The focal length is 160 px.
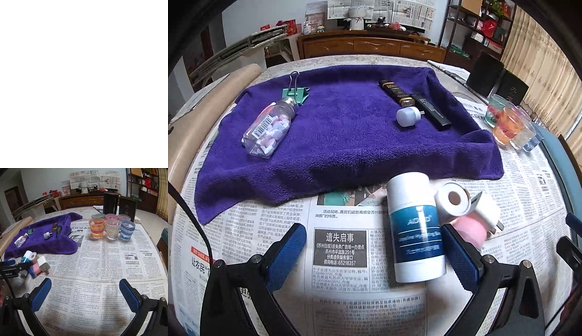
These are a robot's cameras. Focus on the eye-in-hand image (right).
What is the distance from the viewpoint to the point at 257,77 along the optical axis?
1.009 feet

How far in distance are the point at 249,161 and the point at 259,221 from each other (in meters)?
0.074

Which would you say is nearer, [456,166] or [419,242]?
[419,242]

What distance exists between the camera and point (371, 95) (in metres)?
0.219

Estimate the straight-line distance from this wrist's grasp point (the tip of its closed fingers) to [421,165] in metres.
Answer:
0.063

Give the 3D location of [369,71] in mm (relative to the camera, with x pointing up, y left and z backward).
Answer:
(186, 4, -227)

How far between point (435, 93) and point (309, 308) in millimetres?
308

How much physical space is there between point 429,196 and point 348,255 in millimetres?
74

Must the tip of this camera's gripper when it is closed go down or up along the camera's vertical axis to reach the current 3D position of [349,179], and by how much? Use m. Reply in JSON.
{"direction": "up", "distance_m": 0.035}

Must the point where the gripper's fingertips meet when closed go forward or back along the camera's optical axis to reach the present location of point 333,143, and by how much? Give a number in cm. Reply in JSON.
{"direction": "forward", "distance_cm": 3.1}

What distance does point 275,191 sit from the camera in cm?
11.5

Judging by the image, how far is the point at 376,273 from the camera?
10.5 cm

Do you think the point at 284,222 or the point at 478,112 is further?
the point at 478,112

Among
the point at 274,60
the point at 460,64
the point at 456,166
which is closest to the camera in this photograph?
the point at 456,166

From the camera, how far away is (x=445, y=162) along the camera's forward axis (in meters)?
0.134

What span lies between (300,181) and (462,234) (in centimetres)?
13.5

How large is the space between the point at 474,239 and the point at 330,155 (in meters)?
0.131

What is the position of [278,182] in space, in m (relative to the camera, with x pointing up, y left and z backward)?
(-0.003, 0.075, -0.112)

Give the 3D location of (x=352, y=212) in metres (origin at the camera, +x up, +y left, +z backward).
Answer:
(-0.027, 0.017, -0.129)

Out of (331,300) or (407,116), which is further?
(407,116)

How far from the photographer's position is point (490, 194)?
0.485 feet

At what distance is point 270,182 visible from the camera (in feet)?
0.355

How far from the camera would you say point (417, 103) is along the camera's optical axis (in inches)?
8.04

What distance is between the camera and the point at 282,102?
157mm

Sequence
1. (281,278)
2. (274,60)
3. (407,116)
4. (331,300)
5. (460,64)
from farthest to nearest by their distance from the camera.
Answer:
1. (460,64)
2. (274,60)
3. (407,116)
4. (331,300)
5. (281,278)

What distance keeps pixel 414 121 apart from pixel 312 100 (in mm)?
150

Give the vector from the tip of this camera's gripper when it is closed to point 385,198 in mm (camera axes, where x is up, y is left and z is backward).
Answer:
(18, -12, -7)
